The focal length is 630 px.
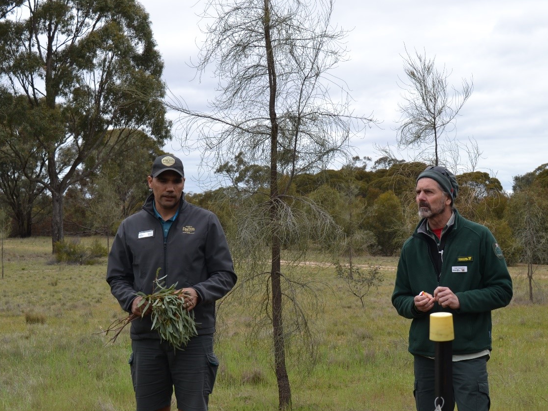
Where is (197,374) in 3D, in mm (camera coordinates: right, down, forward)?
(-465, 1024, 3791)

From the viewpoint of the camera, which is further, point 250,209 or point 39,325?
point 39,325

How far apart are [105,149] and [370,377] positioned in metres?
33.4

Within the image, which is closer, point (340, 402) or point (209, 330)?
point (209, 330)

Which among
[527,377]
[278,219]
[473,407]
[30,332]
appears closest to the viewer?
[473,407]

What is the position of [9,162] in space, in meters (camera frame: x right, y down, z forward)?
(-18.53, -3.03, 44.04)

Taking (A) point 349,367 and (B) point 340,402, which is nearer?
(B) point 340,402

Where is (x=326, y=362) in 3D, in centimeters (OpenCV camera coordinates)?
(82, 246, 976)

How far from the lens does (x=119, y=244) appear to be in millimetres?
3976

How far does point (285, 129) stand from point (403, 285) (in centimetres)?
322

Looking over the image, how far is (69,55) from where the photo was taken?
34.1 metres

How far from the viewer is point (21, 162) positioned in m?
35.3

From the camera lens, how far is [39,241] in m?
52.6

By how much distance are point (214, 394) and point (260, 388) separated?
0.70 metres

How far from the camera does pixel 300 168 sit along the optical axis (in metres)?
6.85

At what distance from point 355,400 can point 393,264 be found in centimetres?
3112

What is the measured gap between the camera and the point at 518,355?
10.3 m

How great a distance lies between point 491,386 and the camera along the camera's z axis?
8.00 metres

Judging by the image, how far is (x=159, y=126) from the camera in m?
10.4

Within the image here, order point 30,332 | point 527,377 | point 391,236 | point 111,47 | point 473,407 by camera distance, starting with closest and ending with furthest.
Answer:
point 473,407
point 527,377
point 30,332
point 111,47
point 391,236

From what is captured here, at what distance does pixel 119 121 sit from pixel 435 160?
27516 mm

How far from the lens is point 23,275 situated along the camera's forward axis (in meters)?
26.1

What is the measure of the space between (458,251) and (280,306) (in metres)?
3.35
